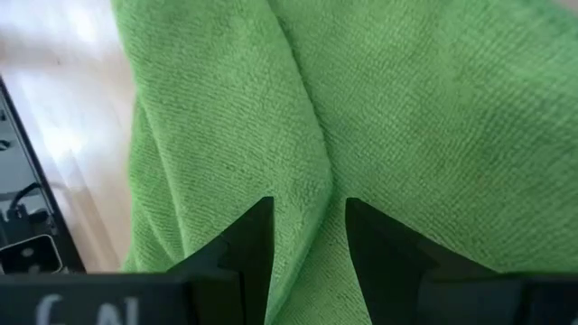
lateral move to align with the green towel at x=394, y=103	23mm to the right
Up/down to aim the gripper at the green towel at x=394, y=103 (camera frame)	up
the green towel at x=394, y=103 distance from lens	95mm
